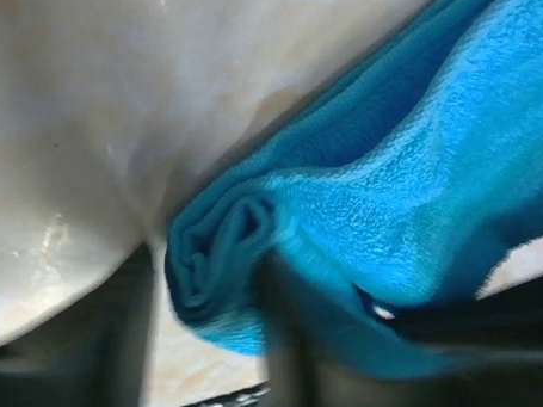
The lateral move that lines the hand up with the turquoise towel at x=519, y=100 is 8.9 centimetres right.
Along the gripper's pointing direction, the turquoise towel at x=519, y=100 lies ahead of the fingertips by 3.0 centimetres.
